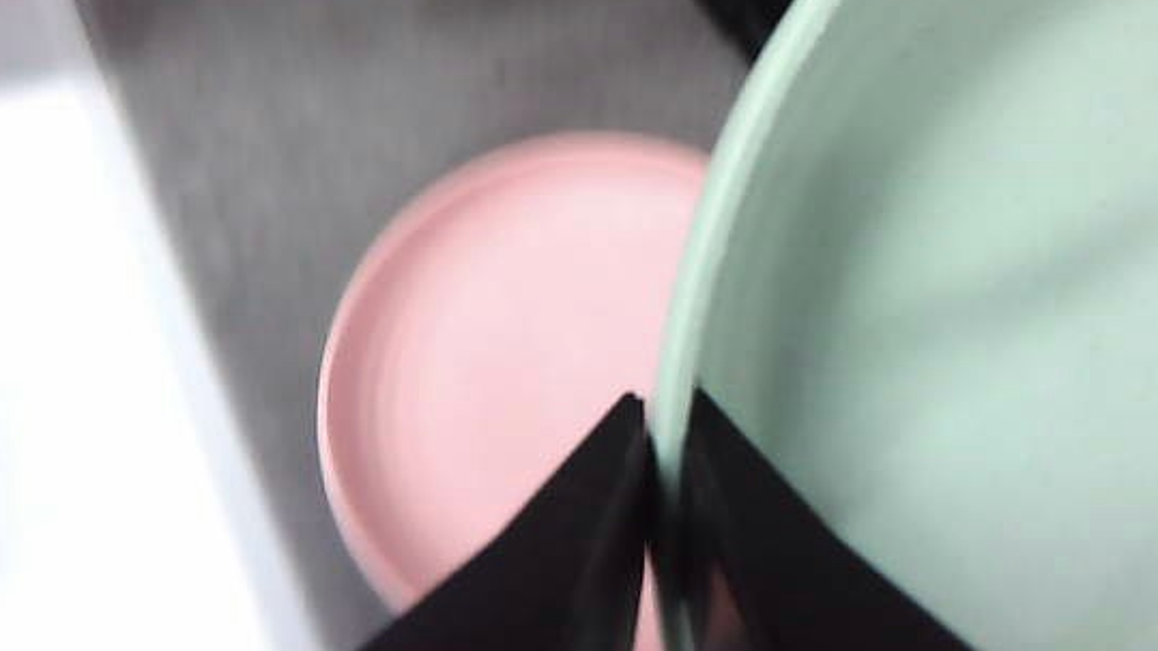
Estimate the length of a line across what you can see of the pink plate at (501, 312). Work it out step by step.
True size ~ 20.2 cm
Opposite edges: (326, 484), (693, 150)
Size in the image = sqrt((693 - 326)**2 + (484 - 150)**2) = 496 px
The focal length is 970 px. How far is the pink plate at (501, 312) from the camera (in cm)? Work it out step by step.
Distance = focal length * true size / size in the image = 970 * 20.2 / 496 = 39.5 cm
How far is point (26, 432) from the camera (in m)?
0.363
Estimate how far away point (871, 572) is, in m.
0.079
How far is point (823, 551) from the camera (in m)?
0.083
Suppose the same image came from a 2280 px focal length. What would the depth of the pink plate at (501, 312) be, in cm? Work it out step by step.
Distance = focal length * true size / size in the image = 2280 * 20.2 / 496 = 92.9 cm
